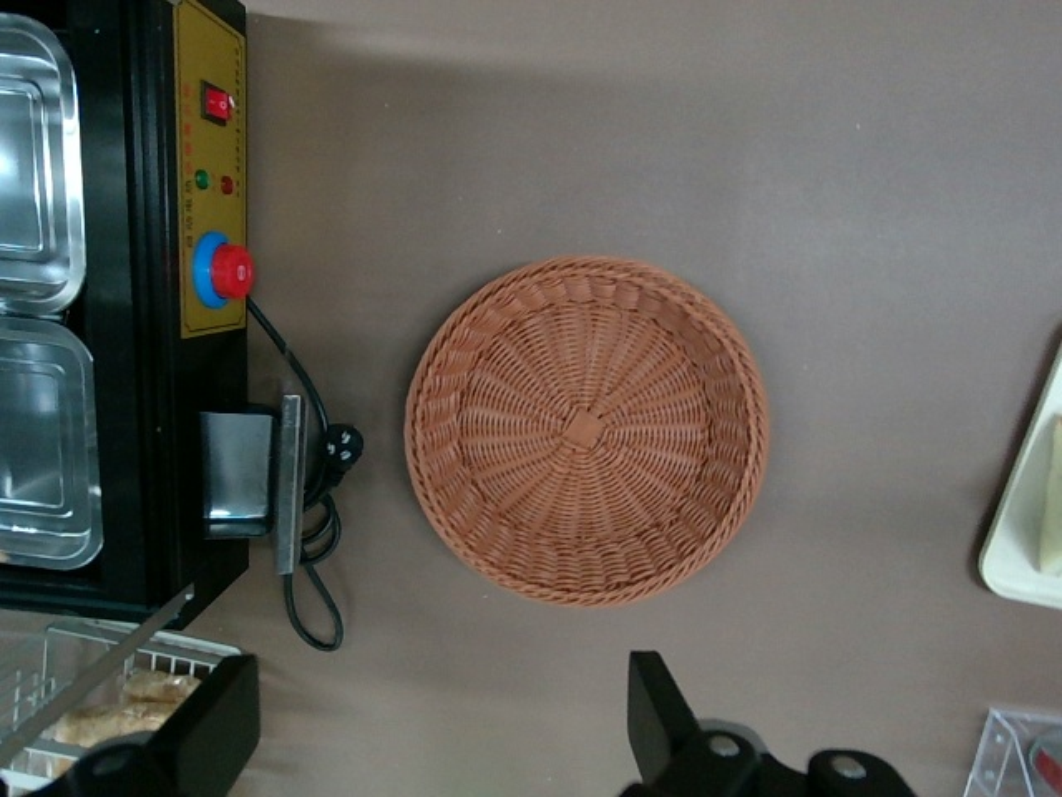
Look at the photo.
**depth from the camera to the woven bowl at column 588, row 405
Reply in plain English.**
In camera coordinates, the woven bowl at column 588, row 405 has a depth of 548 millimetres.

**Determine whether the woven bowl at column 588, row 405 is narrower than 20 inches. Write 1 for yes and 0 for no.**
1

